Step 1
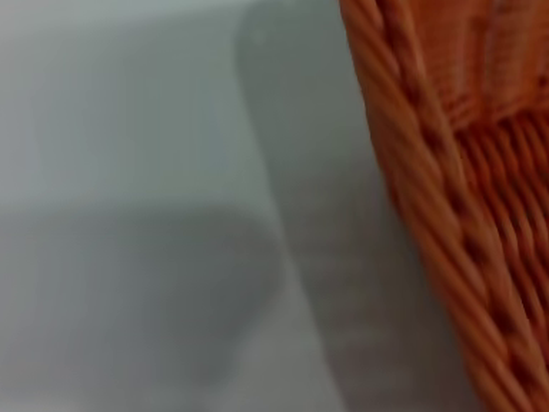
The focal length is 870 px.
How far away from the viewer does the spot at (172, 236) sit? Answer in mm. 326 millimeters
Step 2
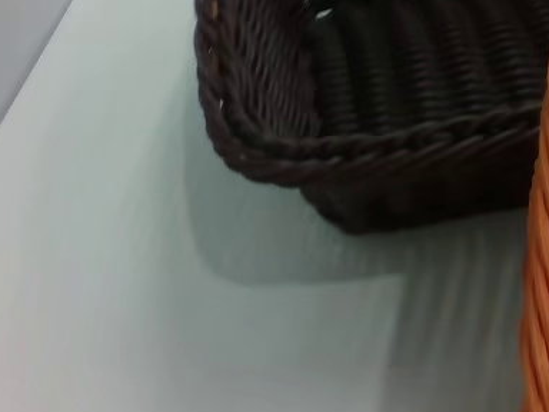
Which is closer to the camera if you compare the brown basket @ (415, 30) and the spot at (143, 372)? The spot at (143, 372)
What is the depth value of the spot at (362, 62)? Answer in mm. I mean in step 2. 501 millimeters
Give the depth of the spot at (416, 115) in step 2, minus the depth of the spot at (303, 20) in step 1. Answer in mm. 83 millimeters
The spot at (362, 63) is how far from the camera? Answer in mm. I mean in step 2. 500 millimeters
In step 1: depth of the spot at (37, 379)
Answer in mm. 298 millimeters
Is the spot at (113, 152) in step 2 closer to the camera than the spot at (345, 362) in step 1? Nope
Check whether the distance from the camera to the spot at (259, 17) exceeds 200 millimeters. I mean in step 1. Yep
